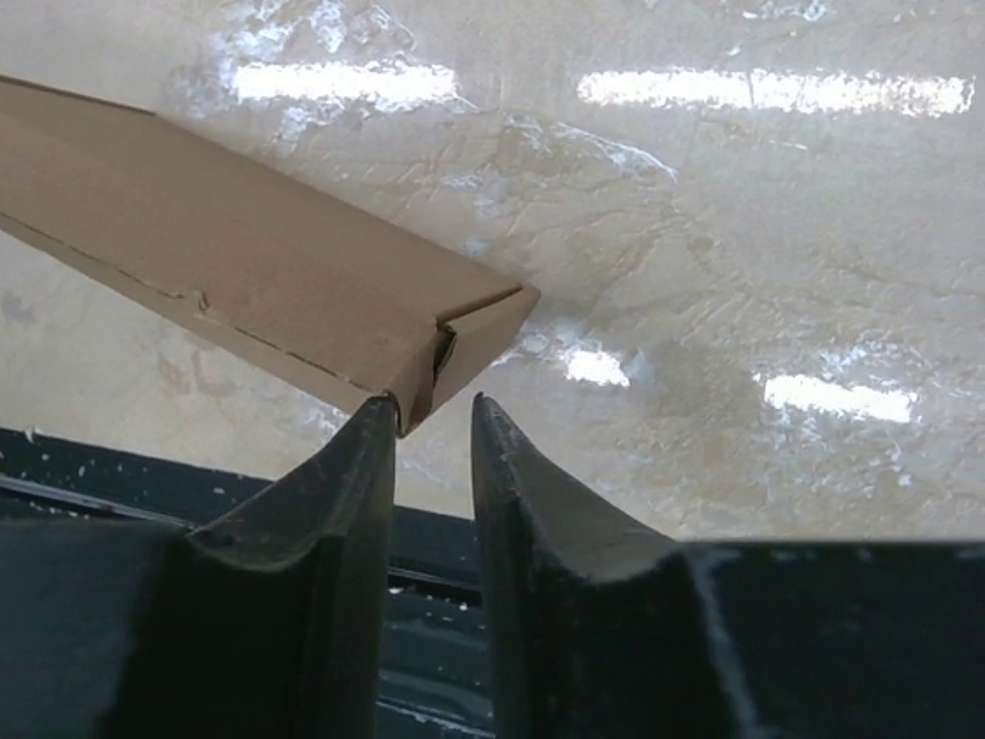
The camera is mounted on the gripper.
By how much should the gripper move forward to bring its tips level with the thin cardboard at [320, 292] (m)? Reply in plain English. -> About 0.033 meters along the axis.
Test item: indicate whether the thin cardboard is located left or right of the gripper. Reply in plain English. -> Looks like left.
